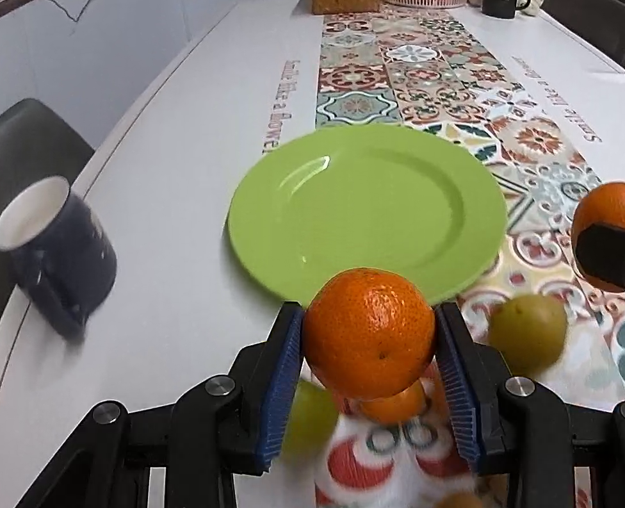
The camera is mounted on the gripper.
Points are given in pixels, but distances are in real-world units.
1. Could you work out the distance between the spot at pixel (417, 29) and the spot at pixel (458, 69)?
approx. 21.4 cm
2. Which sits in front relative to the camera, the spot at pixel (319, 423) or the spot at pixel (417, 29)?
the spot at pixel (319, 423)
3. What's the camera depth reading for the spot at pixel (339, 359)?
approx. 10.4 cm
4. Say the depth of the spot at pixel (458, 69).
approx. 50.4 cm
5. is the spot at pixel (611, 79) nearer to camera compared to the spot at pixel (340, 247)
no
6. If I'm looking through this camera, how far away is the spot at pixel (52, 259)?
approx. 23.1 cm
